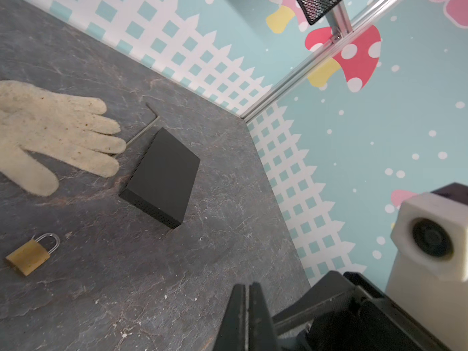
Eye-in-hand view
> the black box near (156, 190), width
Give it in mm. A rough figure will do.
98 mm.
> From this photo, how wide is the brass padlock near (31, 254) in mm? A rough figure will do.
24 mm.
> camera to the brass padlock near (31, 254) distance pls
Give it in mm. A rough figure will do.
222 mm.
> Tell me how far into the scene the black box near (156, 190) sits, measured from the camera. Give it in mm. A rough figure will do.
359 mm.
